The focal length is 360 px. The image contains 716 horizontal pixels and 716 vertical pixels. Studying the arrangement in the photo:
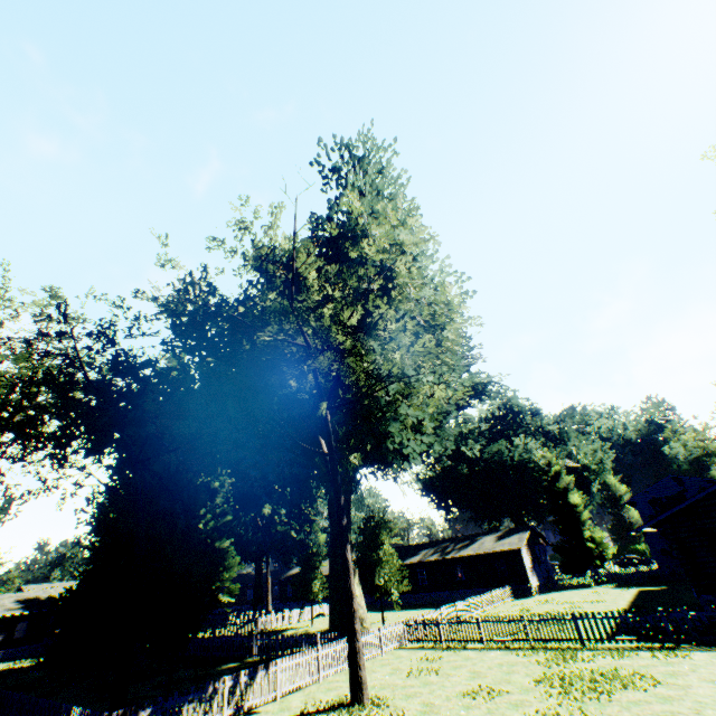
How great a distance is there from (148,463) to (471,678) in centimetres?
2068

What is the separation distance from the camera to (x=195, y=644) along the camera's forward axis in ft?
90.8

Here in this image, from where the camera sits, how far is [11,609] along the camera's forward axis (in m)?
41.8

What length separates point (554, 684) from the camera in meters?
12.6

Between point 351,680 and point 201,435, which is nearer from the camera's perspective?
point 351,680

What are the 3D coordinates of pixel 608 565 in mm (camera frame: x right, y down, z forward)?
(34223, 28405, 49000)

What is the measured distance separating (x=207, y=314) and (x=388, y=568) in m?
21.7

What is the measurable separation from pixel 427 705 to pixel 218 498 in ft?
159

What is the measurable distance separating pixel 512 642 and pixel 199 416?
20.3 metres

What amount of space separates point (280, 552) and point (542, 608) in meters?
43.4

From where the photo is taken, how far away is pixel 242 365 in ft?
58.0

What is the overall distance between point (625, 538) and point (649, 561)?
70.8 feet

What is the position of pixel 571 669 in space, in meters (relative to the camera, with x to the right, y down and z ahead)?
(8.23, 12.03, 13.82)

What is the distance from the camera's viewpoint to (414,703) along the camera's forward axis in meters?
12.5

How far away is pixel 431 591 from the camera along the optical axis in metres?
42.8

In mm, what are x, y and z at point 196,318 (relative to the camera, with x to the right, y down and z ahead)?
(-7274, -1787, 16109)

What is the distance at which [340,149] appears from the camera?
2800 cm

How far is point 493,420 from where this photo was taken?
6438 centimetres

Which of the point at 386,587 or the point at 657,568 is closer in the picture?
the point at 386,587

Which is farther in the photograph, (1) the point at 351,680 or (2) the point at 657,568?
(2) the point at 657,568

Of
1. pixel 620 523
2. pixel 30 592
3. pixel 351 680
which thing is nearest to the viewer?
pixel 351 680

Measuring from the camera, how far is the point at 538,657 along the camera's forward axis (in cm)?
1593

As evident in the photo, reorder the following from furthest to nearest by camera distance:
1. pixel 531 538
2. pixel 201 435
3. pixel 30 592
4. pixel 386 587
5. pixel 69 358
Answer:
pixel 30 592 → pixel 531 538 → pixel 386 587 → pixel 201 435 → pixel 69 358
